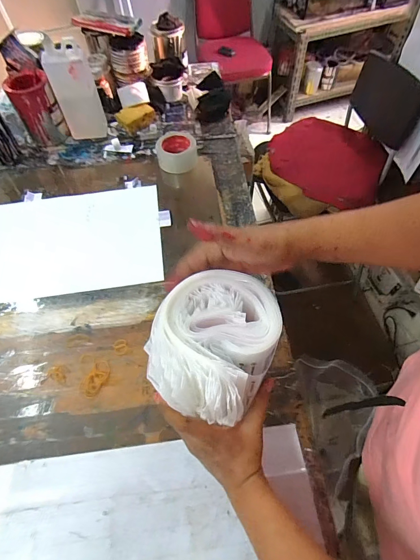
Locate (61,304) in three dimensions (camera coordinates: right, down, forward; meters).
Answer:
(-0.306, 0.052, 0.671)

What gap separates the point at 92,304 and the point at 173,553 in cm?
44.7

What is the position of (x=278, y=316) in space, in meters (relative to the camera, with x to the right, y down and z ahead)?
(0.072, 0.040, 0.339)

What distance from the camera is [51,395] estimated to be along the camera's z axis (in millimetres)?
562

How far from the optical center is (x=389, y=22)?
221.4 centimetres

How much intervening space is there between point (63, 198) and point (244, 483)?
2.502ft

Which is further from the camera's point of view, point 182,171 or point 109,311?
point 182,171

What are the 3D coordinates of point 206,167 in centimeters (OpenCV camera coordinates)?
(-0.9, -30.7, 91.7)

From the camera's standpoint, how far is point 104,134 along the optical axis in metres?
0.975

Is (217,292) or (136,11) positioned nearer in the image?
(217,292)

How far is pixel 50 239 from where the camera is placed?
79.4 centimetres

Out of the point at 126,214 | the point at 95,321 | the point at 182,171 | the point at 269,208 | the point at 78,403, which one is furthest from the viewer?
the point at 269,208

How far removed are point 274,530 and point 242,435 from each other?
10.3 cm

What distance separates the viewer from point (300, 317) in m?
1.517

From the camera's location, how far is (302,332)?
4.932 feet

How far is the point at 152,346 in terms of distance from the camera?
335mm

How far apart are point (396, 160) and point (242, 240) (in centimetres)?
99.8

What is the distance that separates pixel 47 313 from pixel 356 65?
2.647 metres

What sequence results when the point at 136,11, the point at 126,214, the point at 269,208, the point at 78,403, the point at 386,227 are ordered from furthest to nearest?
the point at 136,11 → the point at 269,208 → the point at 126,214 → the point at 78,403 → the point at 386,227

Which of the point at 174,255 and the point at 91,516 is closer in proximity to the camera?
the point at 91,516

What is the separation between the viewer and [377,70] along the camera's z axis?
1114 millimetres

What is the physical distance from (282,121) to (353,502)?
2.468 meters

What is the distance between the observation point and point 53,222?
0.814 metres
